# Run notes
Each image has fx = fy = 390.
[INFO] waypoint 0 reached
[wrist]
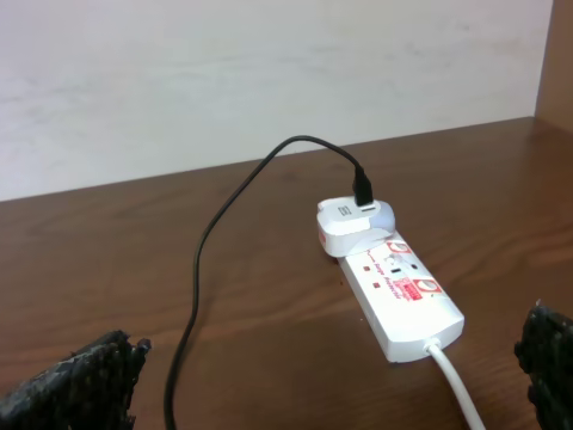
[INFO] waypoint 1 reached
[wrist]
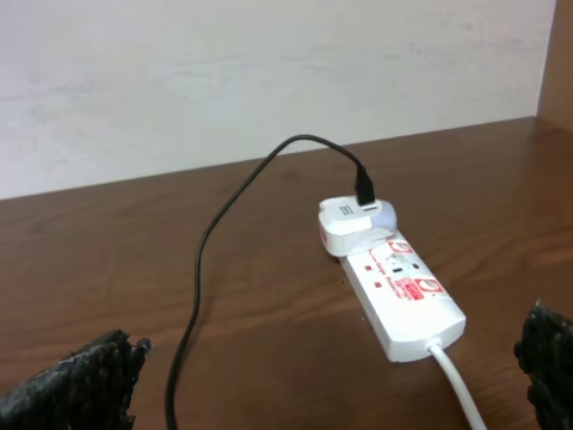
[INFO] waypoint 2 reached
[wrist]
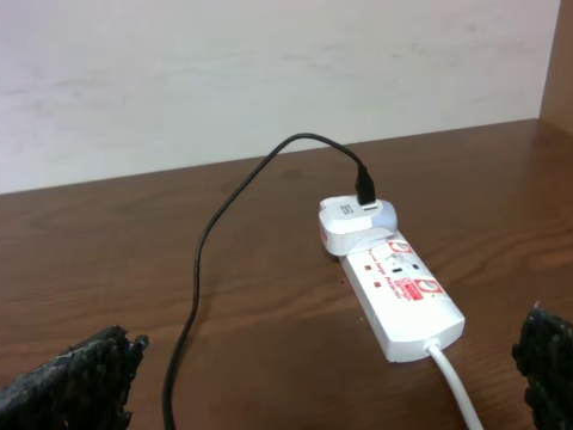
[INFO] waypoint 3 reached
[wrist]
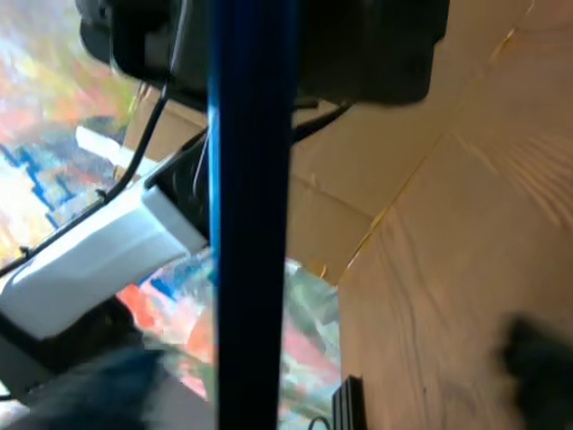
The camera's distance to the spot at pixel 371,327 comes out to 686 mm.
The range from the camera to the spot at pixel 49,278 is 273 mm.
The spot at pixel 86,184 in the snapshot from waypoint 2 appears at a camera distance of 588 mm.
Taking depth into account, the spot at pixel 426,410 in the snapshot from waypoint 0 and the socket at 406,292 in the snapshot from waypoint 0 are 84 mm apart.
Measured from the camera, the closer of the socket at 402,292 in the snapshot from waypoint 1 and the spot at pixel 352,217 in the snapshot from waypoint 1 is the socket at 402,292 in the snapshot from waypoint 1.
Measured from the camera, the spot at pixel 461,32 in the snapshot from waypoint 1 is 565 mm away.
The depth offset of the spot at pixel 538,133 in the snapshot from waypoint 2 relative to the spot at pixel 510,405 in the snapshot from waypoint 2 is 364 mm.
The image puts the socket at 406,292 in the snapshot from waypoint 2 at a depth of 296 mm.
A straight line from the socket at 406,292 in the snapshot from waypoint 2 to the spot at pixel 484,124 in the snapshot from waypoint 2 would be 482 mm long.
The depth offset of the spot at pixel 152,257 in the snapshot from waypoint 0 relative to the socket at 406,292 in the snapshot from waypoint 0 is 128 mm.
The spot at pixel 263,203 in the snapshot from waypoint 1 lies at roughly 494 mm from the camera.
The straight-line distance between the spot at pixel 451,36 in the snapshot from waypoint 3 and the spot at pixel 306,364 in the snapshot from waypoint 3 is 918 mm.
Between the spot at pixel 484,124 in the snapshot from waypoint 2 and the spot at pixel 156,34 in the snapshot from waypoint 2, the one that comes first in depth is the spot at pixel 156,34 in the snapshot from waypoint 2.
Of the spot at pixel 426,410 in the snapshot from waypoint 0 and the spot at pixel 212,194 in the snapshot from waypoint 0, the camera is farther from the spot at pixel 212,194 in the snapshot from waypoint 0.
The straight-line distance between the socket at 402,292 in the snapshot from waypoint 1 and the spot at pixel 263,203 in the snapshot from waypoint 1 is 243 mm.
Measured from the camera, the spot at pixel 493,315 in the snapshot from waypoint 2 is 301 mm away.
